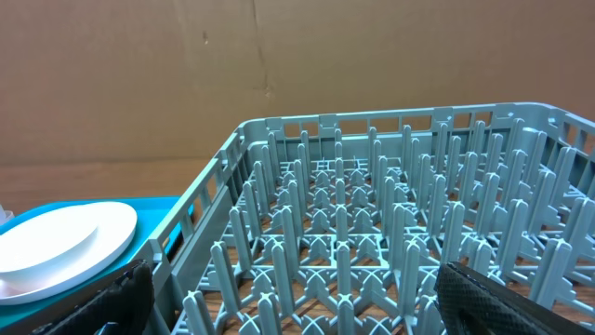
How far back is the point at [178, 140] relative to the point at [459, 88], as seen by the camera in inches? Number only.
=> 4.7
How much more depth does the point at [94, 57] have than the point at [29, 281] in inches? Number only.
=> 11.3
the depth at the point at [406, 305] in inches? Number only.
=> 9.9
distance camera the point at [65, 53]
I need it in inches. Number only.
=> 23.7
